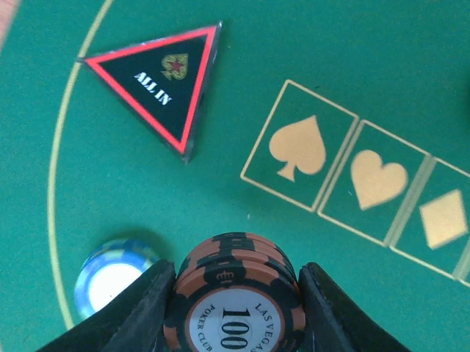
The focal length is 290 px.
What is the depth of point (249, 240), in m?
0.090
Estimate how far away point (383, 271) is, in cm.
15.6
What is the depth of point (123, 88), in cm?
13.1
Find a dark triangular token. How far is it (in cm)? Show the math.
Position in the image: (158, 75)
Edges: (152, 41), (184, 159)
Size in pixels = √((184 − 152)² + (159 − 41)²) = 122 px
Physical size ≈ 5.6 cm
Distance from the camera = focal length × physical size / size in pixels = 290 × 5.6 / 122 = 13.3 cm
